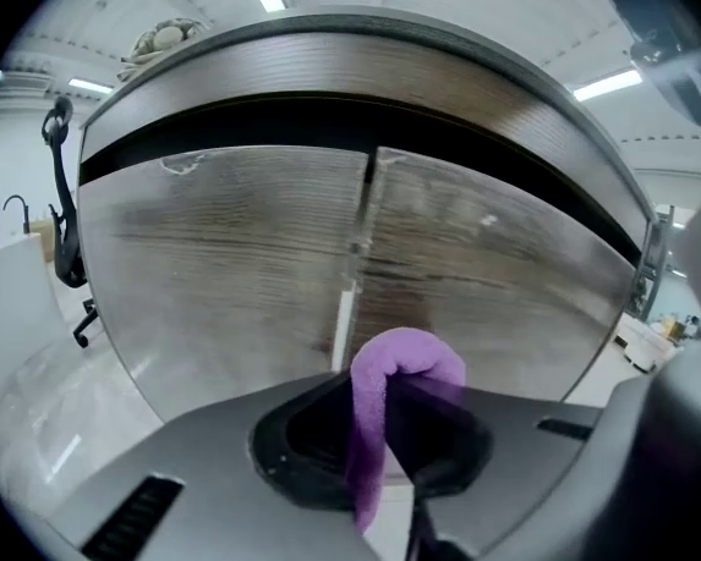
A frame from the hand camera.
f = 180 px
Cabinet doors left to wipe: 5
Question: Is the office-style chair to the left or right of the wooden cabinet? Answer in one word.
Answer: Left

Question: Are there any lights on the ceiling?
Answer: Yes, there are bright lights on the ceiling.

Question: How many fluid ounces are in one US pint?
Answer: 16 fluid ounces

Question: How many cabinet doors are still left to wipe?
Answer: 5 cabinet doors

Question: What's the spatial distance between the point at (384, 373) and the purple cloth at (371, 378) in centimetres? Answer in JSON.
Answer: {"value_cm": 0.7}

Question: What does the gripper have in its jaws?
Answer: The gripper is holding a soft purple cloth.

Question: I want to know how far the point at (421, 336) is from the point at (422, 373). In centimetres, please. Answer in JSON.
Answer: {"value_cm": 2.2}

